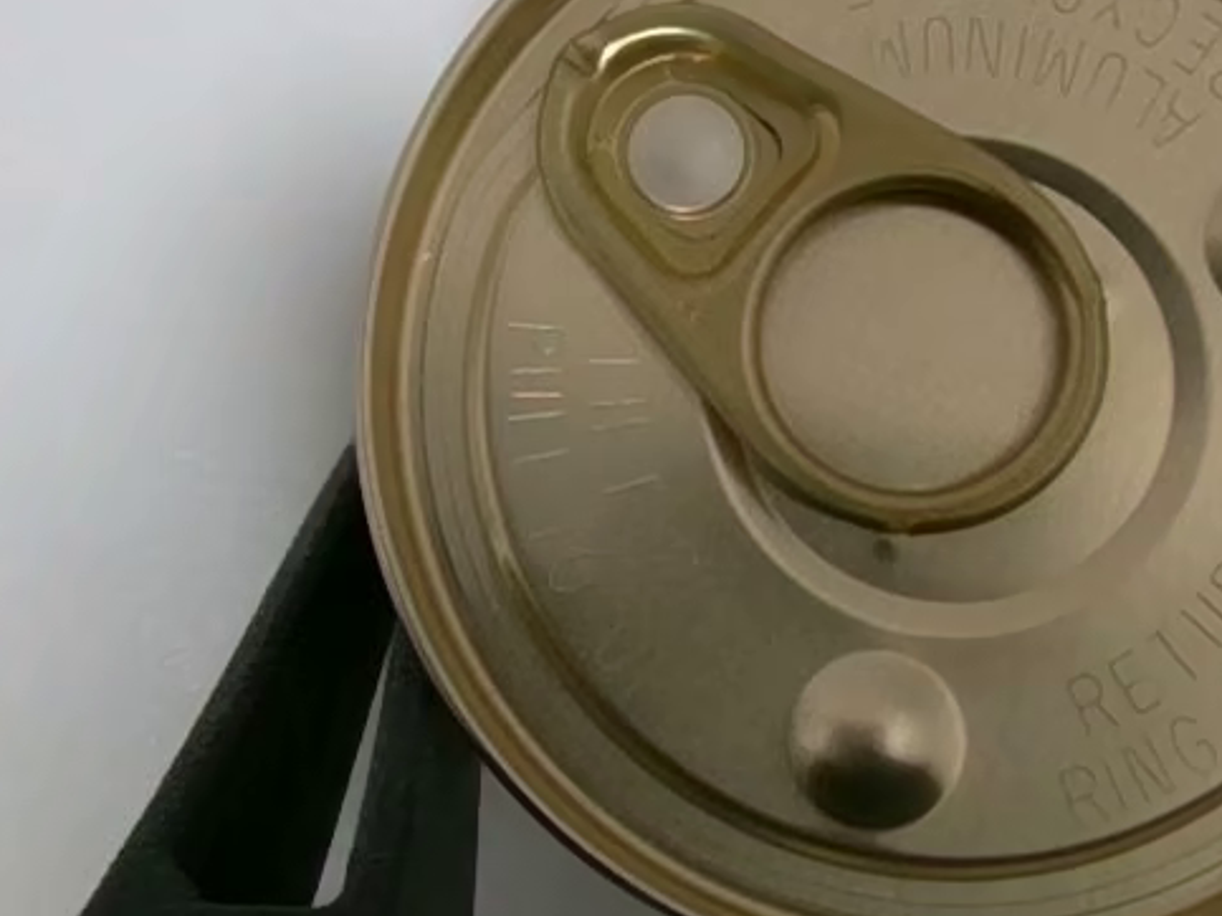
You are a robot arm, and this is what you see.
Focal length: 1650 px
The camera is 15.1 cm above the work surface.
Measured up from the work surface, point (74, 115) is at 0.0 cm.
